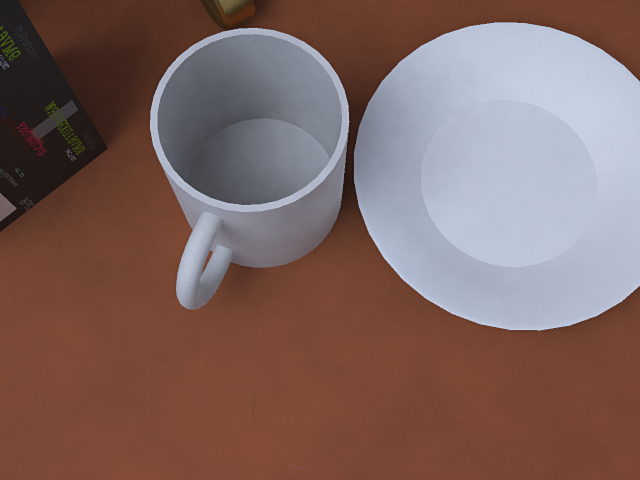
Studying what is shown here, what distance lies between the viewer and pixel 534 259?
44.4 centimetres

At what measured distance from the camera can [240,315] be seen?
439mm

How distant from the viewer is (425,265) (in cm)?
43.1

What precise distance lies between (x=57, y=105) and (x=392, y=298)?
185 mm

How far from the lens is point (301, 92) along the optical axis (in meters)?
0.419

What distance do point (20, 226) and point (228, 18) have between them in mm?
152

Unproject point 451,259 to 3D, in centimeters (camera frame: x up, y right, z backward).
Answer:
(-1.0, 6.6, -44.0)

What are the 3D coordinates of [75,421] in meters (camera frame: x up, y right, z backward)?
(-0.088, -0.118, -0.424)

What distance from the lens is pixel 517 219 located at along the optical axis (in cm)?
45.0

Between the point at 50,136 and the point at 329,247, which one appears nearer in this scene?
the point at 50,136

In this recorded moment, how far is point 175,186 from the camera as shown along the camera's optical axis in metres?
0.369

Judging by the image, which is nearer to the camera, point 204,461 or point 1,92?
point 1,92

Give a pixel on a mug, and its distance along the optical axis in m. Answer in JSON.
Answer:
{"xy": [250, 151], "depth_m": 0.459}

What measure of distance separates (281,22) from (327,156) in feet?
0.277

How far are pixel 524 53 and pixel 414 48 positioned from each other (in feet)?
0.195

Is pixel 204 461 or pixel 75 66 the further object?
pixel 75 66

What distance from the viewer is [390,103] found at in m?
0.451

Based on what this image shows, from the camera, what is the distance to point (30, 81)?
36.6cm
